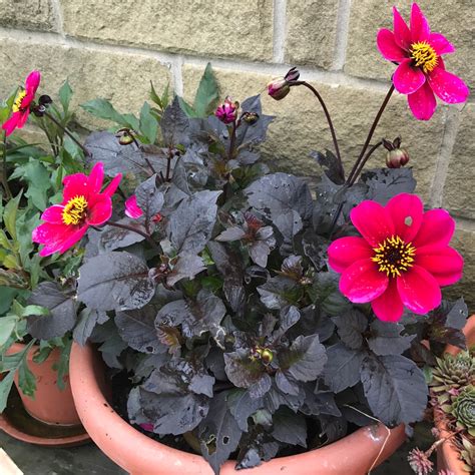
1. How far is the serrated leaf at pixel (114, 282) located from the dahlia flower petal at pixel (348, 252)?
It comes to 206 mm.
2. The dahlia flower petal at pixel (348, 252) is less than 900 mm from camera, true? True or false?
true
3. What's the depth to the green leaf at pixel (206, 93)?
Estimated at 985 mm.
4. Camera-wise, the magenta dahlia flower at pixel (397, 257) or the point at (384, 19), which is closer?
The magenta dahlia flower at pixel (397, 257) is closest.
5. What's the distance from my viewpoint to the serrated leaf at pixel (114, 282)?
Close to 760 mm.
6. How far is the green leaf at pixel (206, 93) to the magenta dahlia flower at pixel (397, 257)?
I get 373 mm.
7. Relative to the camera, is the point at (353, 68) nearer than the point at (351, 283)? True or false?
false
